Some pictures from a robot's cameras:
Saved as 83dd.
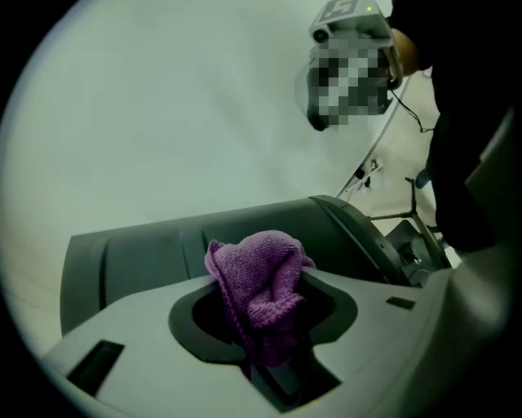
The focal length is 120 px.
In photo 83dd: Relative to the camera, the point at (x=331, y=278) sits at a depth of 7.3 centimeters.
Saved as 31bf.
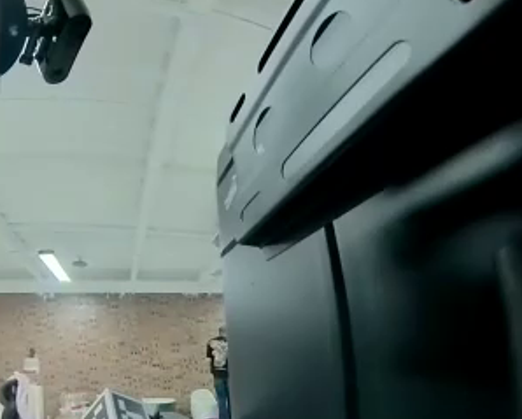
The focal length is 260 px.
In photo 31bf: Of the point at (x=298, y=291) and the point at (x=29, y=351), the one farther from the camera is the point at (x=29, y=351).
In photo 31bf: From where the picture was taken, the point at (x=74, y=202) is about 232.2 centimeters away.
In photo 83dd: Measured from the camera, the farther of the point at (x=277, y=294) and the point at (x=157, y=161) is the point at (x=157, y=161).
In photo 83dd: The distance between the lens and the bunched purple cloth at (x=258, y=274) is 8.6 centimeters.
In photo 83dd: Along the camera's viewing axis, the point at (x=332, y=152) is 58.3 centimeters out.
